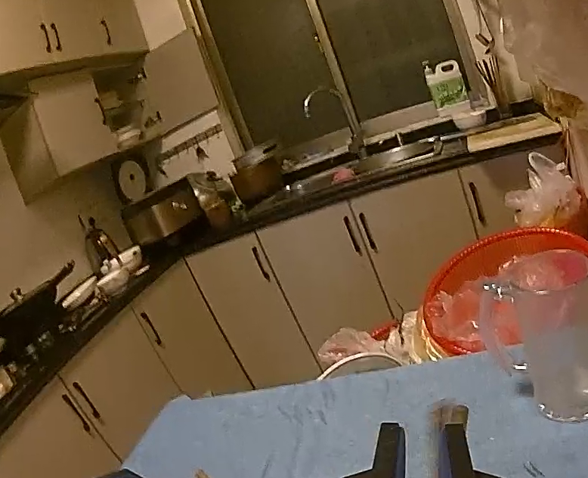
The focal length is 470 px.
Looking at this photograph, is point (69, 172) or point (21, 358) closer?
point (21, 358)

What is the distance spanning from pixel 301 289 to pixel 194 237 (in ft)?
1.640

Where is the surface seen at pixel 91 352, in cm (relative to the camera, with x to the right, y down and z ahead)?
(-64.7, 31.5, 132.9)

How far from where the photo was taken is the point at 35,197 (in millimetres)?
1816

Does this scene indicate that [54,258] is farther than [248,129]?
No

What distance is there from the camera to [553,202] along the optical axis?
104.0 centimetres

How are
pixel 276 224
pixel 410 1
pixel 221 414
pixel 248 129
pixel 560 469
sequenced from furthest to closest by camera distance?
pixel 248 129, pixel 410 1, pixel 276 224, pixel 221 414, pixel 560 469

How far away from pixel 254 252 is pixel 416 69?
3.405ft

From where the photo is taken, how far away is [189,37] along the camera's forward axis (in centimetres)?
209.7

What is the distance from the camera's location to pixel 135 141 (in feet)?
7.199

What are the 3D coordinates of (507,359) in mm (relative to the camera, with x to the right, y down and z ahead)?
(235, 132, 464)

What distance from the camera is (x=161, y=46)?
84.68 inches

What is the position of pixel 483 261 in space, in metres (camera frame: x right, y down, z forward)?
(0.372, 0.039, 0.865)

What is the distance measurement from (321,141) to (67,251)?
1.266m

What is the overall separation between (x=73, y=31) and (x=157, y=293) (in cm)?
120.0

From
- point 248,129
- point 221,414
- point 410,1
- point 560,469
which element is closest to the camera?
point 560,469

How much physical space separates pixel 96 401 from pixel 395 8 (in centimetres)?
188.2

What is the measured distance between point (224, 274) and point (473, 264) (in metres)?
1.133

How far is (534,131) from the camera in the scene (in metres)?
1.175

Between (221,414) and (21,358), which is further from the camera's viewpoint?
(21,358)

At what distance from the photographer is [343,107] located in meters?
2.050

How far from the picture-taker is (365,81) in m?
1.995

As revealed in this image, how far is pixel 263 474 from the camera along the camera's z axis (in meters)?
0.489
